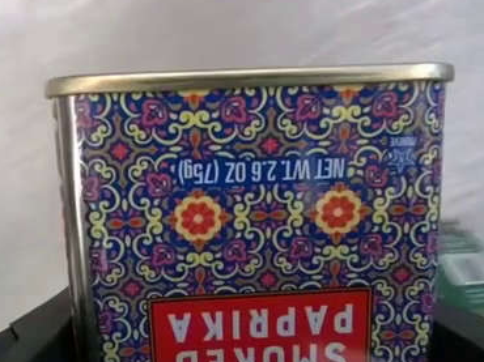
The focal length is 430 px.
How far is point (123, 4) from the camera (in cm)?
18.1
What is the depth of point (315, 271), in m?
0.076
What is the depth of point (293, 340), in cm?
7.8
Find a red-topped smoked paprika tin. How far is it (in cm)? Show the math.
Position in the image: (253, 262)
Endpoints: (67, 257), (437, 257)
Size in the image = 437 - 67 = 370 px
True size ≈ 6.7 cm
Distance = focal length × true size / size in the image = 430 × 6.7 / 370 = 7.8 cm
